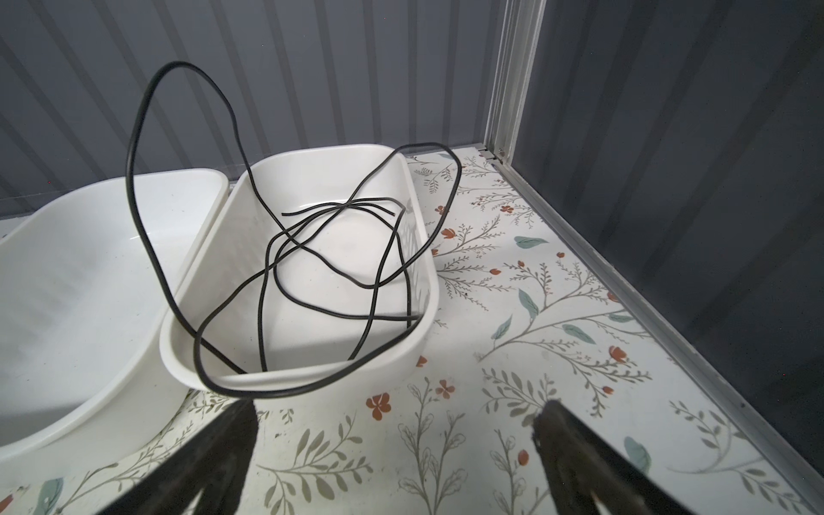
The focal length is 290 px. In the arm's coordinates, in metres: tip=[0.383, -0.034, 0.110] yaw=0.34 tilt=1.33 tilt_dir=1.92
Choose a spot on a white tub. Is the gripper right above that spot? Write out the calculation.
White tub: pixel (70, 351)
Going straight down, the gripper lands at: (399, 495)
Error right in the image ~ -0.260 m
Error up in the image ~ 0.088 m
Image right, in the arm's axes = (cos(yaw), sin(yaw)) = (cos(0.34), sin(0.34)) = (0.943, 0.333)
Image up, in the arm's axes = (-sin(yaw), cos(yaw)) = (-0.333, 0.943)
Move = error right * image right + error up * image up = -0.260 * (0.943, 0.333) + 0.088 * (-0.333, 0.943) = (-0.274, -0.004) m
New position = tip + move = (0.383, -0.034) + (-0.274, -0.004) = (0.109, -0.038) m
Distance to move = sqrt((-0.274)**2 + (-0.004)**2) = 0.274 m
Lined up (within 0.02 m)? 0.274 >= 0.02, so no
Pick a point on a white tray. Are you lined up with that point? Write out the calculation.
White tray: pixel (304, 177)
Going straight down, the gripper lands at: (399, 495)
Error right in the image ~ -0.104 m
Error up in the image ~ 0.262 m
Image right, in the arm's axes = (cos(yaw), sin(yaw)) = (cos(0.34), sin(0.34)) = (0.943, 0.333)
Image up, in the arm's axes = (-sin(yaw), cos(yaw)) = (-0.333, 0.943)
Move = error right * image right + error up * image up = -0.104 * (0.943, 0.333) + 0.262 * (-0.333, 0.943) = (-0.185, 0.212) m
New position = tip + move = (0.383, -0.034) + (-0.185, 0.212) = (0.198, 0.178) m
Distance to move = sqrt((-0.185)**2 + 0.212**2) = 0.281 m
Lined up (within 0.02 m)? 0.281 >= 0.02, so no
